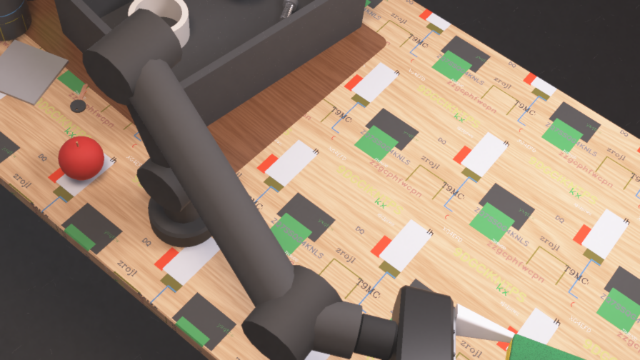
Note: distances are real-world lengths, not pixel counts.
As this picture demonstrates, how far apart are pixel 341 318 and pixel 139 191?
1.512 feet

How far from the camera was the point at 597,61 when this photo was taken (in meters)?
2.629

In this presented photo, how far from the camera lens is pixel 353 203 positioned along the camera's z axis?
47.78 inches

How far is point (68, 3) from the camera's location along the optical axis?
1.243 m

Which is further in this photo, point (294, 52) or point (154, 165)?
point (294, 52)

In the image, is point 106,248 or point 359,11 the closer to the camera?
point 106,248

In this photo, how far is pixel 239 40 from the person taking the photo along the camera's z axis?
4.483ft

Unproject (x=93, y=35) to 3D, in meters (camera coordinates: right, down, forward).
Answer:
(-0.344, -0.219, 1.238)

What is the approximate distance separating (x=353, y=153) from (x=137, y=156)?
329 millimetres

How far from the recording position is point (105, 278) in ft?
6.814

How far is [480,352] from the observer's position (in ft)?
3.612

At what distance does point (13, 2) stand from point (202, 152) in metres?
0.575

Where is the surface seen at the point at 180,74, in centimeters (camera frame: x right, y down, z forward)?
(-22.5, -17.0, 131.6)

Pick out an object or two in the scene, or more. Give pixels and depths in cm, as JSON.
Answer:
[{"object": "bolt", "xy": [288, 8], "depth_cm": 139.0}, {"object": "tile", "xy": [28, 71], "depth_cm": 129.1}, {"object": "key", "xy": [79, 101], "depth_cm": 126.9}]

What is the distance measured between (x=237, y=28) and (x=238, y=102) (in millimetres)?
165

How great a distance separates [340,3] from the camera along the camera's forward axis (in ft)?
4.281

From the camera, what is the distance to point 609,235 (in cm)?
122.0

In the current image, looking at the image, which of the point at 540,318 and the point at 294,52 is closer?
the point at 540,318
